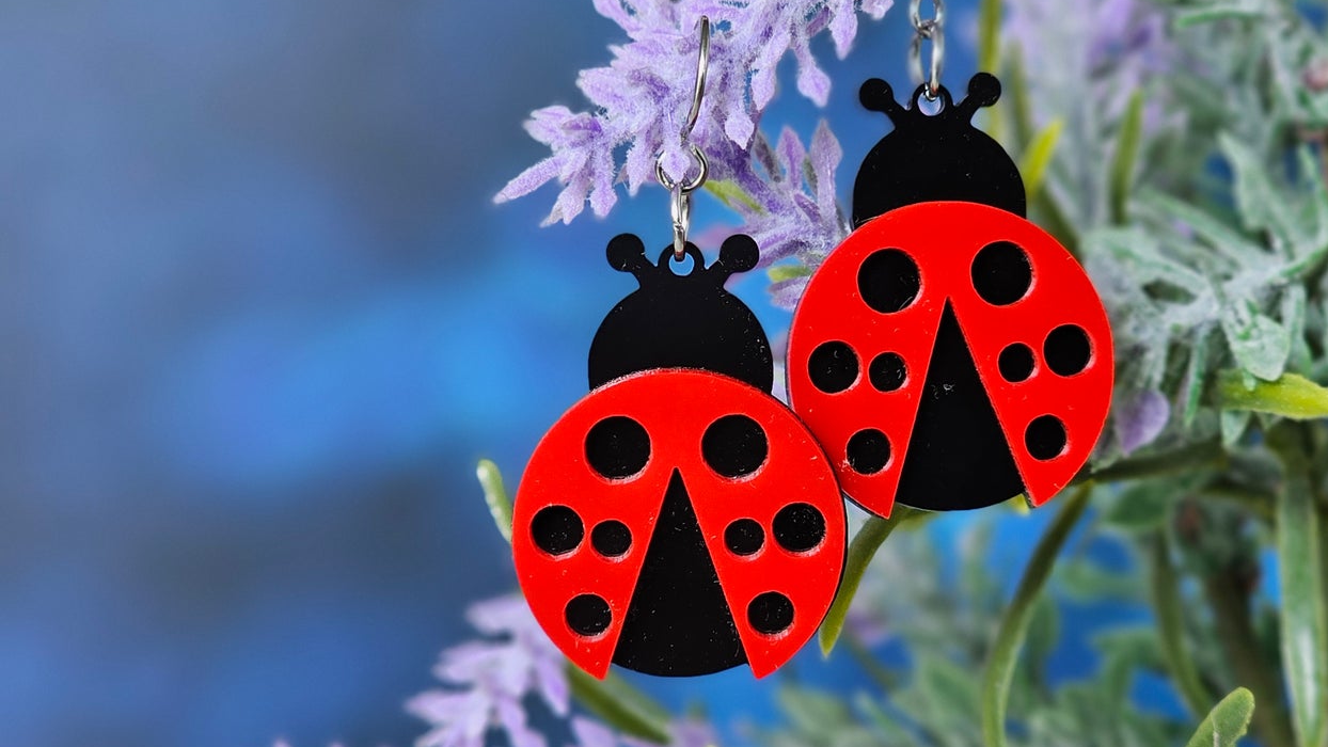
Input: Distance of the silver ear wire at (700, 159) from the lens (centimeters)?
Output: approximately 20.5 centimeters
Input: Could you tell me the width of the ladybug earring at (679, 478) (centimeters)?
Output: approximately 3.0 centimeters
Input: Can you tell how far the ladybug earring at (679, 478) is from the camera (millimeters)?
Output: approximately 206 millimeters
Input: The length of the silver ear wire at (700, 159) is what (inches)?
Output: approximately 1.0 inches
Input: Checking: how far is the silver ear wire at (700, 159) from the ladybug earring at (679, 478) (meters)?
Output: approximately 0.031 meters
